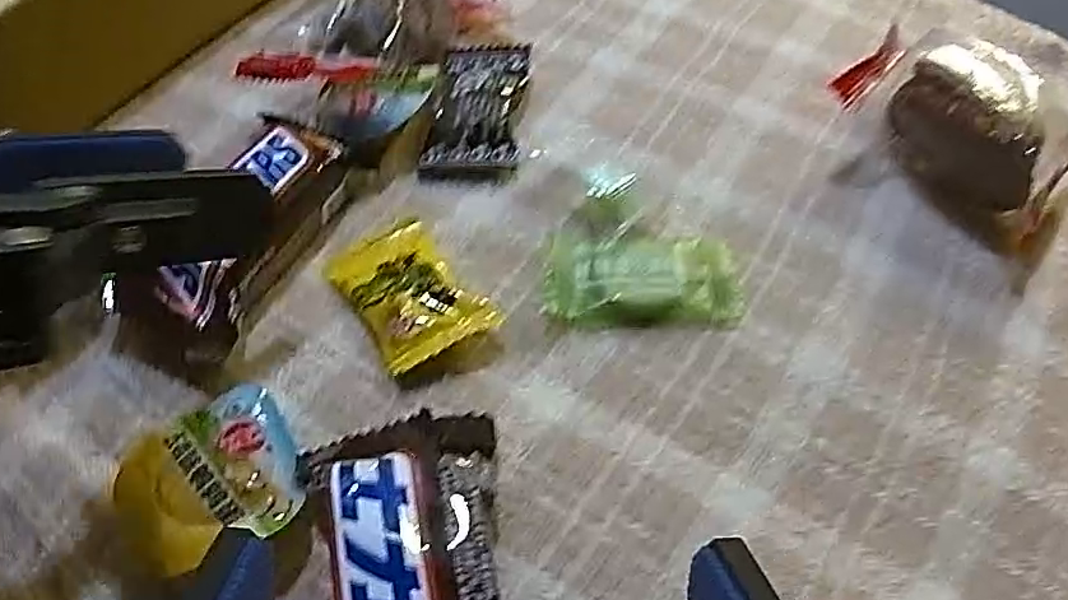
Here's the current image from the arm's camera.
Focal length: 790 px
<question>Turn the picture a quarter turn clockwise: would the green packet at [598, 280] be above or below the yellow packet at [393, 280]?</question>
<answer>Below</answer>
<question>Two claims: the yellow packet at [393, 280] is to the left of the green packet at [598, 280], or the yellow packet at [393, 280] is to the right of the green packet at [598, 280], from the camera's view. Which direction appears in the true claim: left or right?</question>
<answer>Left</answer>
